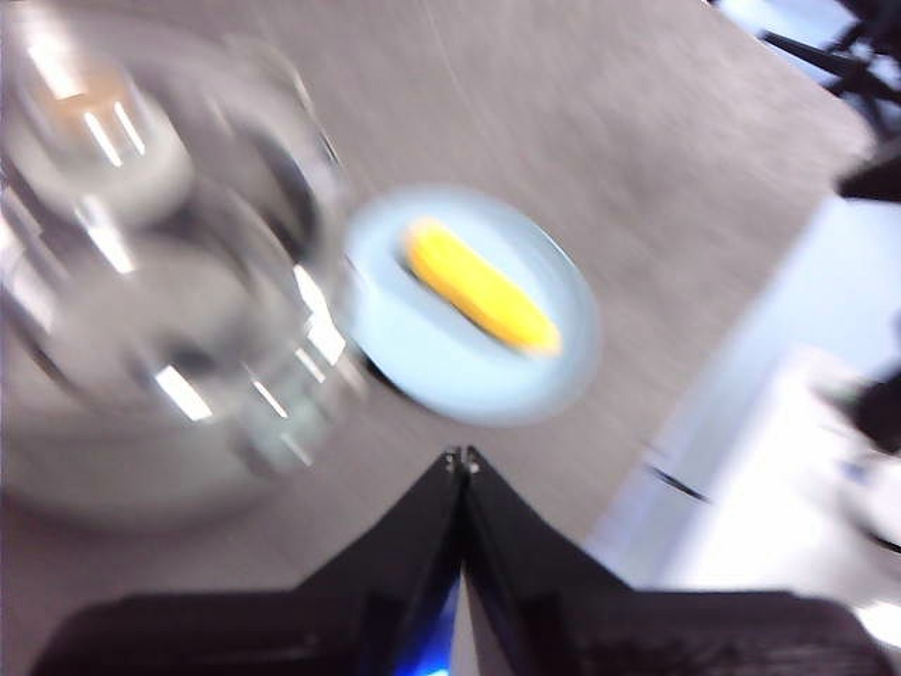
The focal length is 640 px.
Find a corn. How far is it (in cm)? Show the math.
Location: (479, 289)
Opposite edges: (407, 233), (555, 353)
Span in pixels = sqrt((555 - 407)^2 + (353 - 233)^2) = 191 px
True span ≈ 15.1 cm
Depth = focal length * true span / span in pixels = 640 * 15.1 / 191 = 50.6 cm
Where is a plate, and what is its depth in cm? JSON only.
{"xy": [408, 352], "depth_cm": 47.8}
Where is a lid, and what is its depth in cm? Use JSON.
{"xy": [155, 268], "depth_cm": 43.9}
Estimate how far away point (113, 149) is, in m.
0.287
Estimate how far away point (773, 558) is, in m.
0.460
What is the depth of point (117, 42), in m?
0.372
